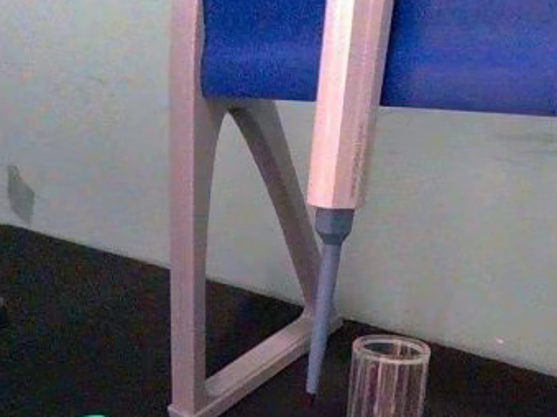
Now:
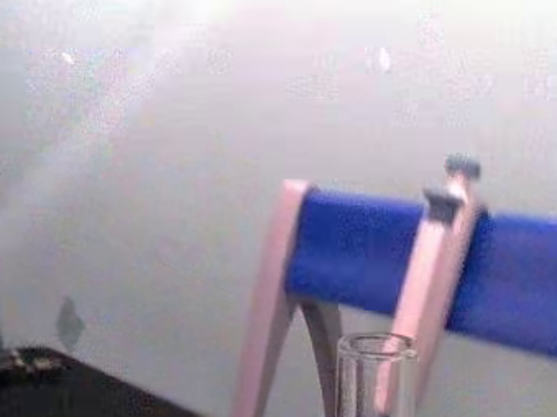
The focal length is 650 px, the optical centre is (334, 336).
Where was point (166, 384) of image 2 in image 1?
[129, 242]
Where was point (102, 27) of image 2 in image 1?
out of view
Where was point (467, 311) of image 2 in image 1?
[403, 74]
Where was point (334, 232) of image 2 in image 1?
[243, 9]
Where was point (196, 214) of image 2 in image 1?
[115, 39]
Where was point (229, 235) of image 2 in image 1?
[155, 58]
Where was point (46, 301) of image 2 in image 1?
out of view
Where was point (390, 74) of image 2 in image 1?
out of view
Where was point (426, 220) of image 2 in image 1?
out of view
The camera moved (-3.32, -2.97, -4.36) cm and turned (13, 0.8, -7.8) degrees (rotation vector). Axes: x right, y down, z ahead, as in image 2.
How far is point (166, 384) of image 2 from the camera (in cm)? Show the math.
In image 1: (129, 242)
Lens distortion: small
With the camera's turn undone = (129, 242) rotated by (-13, -0.8, 7.8) degrees = (126, 362)
Disparity in x = 126 − 166 = -40 px
Pixels from centre = 126 − 334 = -208 px
Depth = (focal length × move right − pixels from centre × move ahead) ÷ disparity = (650 × (-3.32) − (-208) × (-4.36)) ÷ (-40) = (-2158 − 906.88) ÷ (-40) = -3064.88 ÷ (-40) = 76.6 cm
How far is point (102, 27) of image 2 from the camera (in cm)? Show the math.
In image 1: out of view, so can't triangulate
Estimated depth ≈ 68.5 cm
